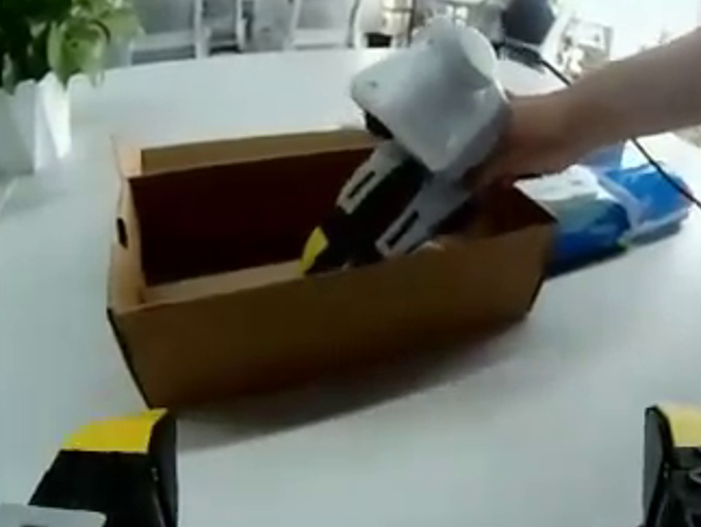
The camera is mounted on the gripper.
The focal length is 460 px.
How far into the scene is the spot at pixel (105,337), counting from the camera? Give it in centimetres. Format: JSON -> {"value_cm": 31.3}
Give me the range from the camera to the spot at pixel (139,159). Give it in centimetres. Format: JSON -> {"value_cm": 44.7}
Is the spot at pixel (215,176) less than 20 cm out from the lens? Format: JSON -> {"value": false}
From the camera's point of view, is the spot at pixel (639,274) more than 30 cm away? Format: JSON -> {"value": true}
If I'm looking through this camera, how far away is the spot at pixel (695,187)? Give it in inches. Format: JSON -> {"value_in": 22.4}
